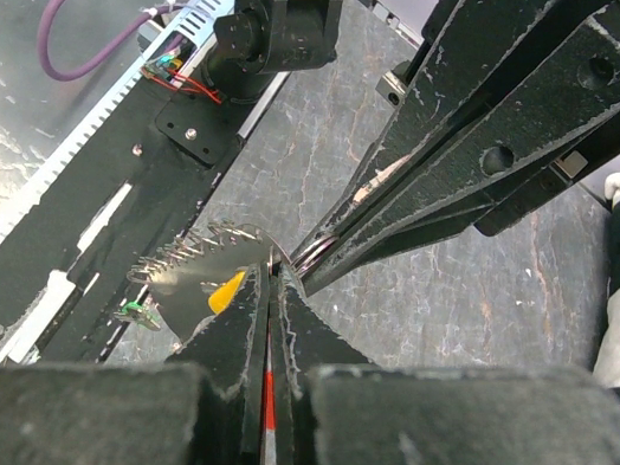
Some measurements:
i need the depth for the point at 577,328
67.0 cm.
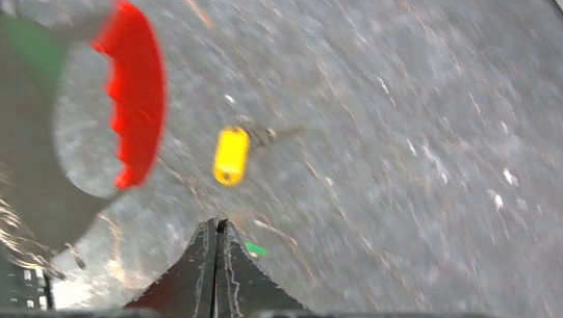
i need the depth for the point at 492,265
33.7 cm.
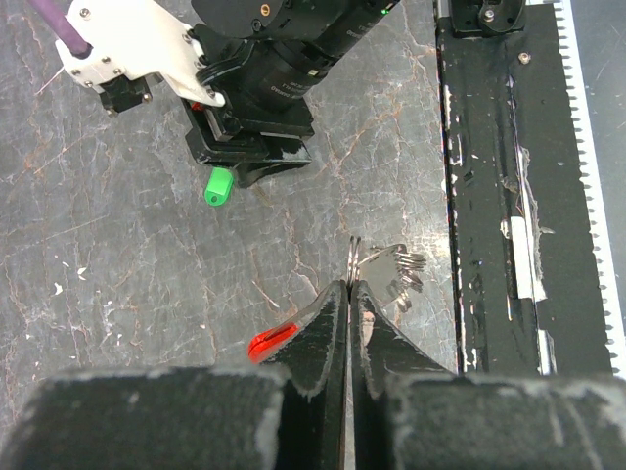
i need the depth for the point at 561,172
34.9 cm.
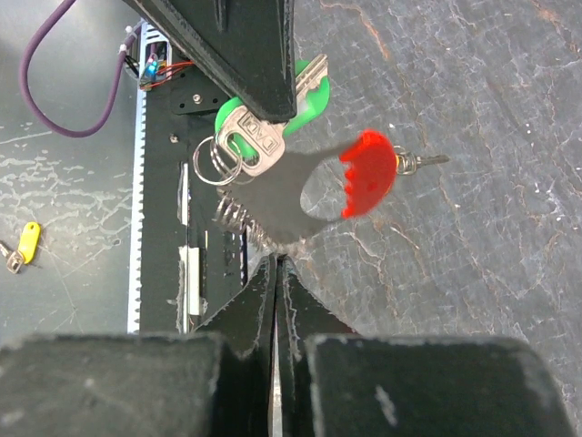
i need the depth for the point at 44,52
51.1 cm.
